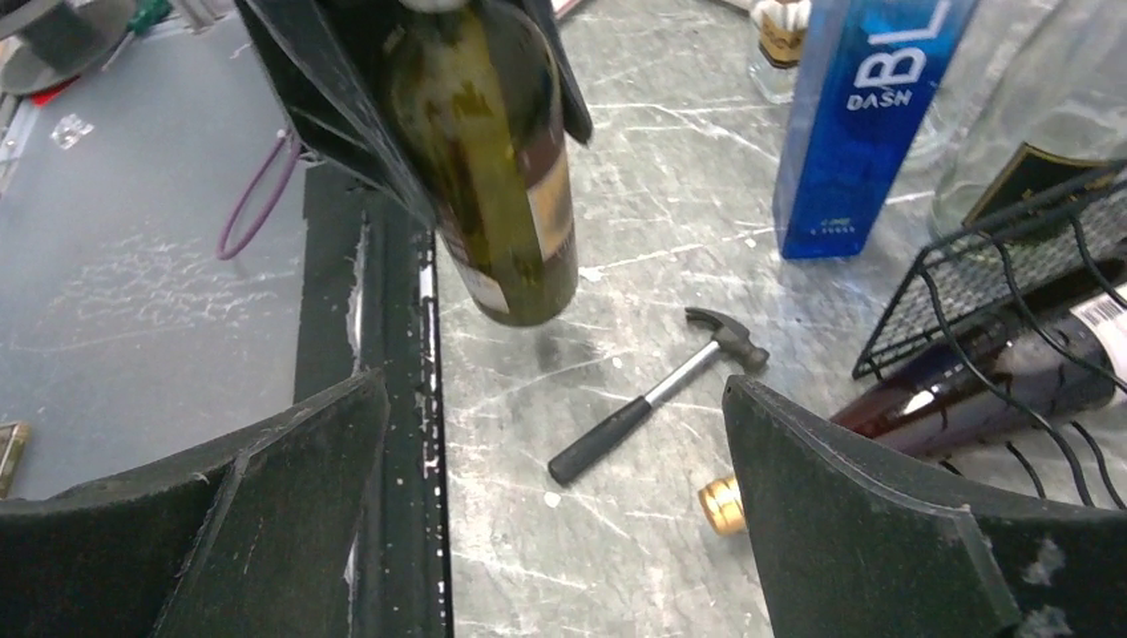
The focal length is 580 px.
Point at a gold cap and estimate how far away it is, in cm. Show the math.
Position in the image: (722, 504)
Edge pixels: (714, 480), (732, 533)
Span in pixels = sqrt((732 - 714)**2 + (533 - 480)**2) = 56 px
True span ~ 2.9 cm
Depth = focal length * true span / span in pixels = 580 * 2.9 / 56 = 30.0 cm
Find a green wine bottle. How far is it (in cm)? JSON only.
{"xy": [471, 89], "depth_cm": 20.8}
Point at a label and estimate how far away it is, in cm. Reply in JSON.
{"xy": [1101, 313], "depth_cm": 30.0}
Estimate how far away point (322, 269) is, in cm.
50.9
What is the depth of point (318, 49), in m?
0.20
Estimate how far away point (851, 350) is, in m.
0.40
